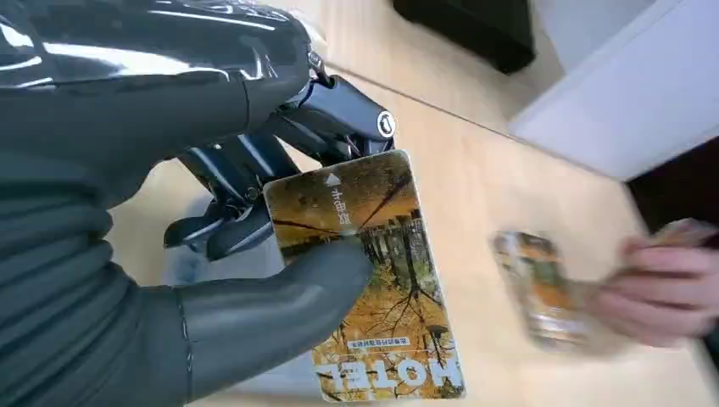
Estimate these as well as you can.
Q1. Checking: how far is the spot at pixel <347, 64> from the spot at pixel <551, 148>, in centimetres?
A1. ~25.4 cm.

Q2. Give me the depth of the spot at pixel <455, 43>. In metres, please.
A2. ~0.418 m.

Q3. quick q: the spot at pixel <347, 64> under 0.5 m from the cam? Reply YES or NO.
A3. YES.

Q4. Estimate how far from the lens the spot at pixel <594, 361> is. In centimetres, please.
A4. ~28.3 cm.

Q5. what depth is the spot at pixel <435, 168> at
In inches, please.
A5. ~11.7 in.

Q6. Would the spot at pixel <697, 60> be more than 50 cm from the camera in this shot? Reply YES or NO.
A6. NO.

